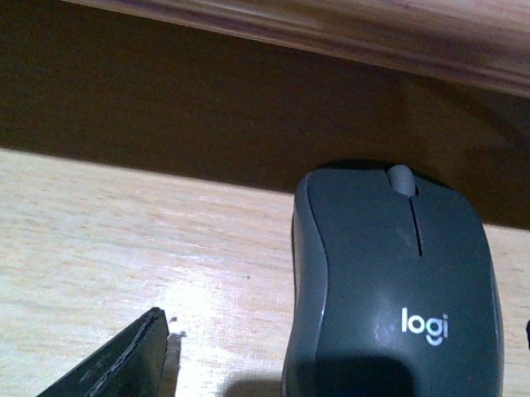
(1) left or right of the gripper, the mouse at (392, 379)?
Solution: Right
